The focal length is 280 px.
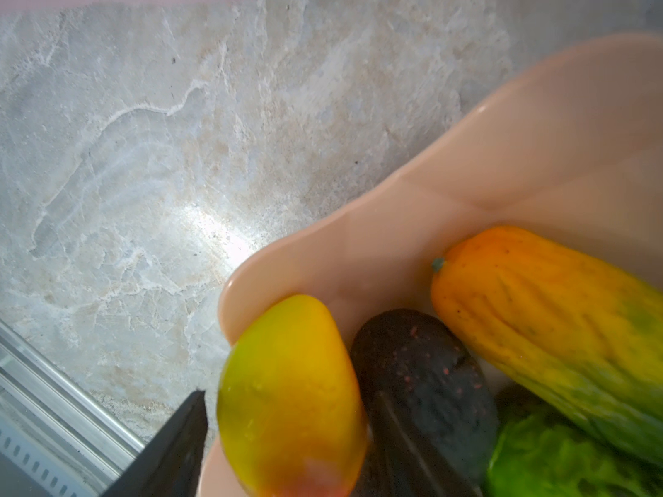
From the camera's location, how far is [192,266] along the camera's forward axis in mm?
158

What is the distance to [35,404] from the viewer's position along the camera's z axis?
0.202 metres

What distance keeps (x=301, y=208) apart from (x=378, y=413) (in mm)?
94

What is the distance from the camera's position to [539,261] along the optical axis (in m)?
0.097

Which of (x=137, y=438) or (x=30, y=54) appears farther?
(x=137, y=438)

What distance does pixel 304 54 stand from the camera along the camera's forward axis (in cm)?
12.7

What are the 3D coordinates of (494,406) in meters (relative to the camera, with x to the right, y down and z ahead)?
(0.054, 0.050, 0.104)

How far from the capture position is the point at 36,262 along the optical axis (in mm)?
167

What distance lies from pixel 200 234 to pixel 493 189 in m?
0.139

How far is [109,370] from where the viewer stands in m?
0.185

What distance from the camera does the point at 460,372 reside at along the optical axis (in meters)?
0.101

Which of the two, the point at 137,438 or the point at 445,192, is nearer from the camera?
the point at 445,192

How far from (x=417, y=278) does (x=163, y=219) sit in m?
0.140

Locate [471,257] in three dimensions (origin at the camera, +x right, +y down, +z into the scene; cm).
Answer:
(4.7, 0.3, 10.6)

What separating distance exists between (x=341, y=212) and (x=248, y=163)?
75 millimetres

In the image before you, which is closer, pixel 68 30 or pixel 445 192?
pixel 445 192

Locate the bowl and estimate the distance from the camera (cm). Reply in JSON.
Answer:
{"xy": [494, 164], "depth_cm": 9.0}

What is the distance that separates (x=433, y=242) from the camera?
0.379 feet
